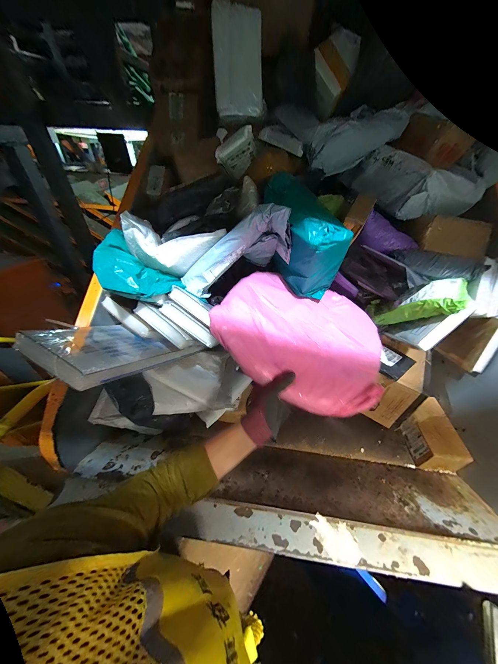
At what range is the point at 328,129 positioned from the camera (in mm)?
515

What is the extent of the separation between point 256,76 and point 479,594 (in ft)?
3.94

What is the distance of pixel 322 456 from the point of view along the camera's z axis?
2.075 feet

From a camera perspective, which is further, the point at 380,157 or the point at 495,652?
the point at 380,157

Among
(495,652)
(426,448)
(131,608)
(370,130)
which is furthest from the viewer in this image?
(426,448)

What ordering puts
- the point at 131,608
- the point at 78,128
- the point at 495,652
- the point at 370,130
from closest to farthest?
the point at 131,608
the point at 495,652
the point at 370,130
the point at 78,128

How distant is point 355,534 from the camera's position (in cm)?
44.5

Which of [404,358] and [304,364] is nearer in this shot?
[304,364]

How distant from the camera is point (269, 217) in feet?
1.61

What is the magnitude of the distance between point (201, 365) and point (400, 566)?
599 mm

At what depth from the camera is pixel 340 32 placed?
2.050 feet

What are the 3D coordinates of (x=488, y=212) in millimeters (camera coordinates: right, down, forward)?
(646, -323, 592)

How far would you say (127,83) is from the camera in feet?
5.04

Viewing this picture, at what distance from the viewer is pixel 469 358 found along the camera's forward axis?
574 millimetres

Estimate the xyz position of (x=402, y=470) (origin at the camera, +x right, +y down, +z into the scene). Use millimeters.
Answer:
(428, 387, 610)

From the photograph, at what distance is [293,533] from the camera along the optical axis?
17.47 inches

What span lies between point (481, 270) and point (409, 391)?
33.1 centimetres

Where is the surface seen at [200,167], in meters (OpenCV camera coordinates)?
(-0.130, -0.444, 0.591)

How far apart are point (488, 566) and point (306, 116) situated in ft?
3.85

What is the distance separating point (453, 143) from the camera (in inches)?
20.75

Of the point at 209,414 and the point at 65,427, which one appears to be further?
the point at 209,414

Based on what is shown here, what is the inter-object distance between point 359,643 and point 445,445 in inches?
27.19

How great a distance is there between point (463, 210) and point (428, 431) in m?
0.63
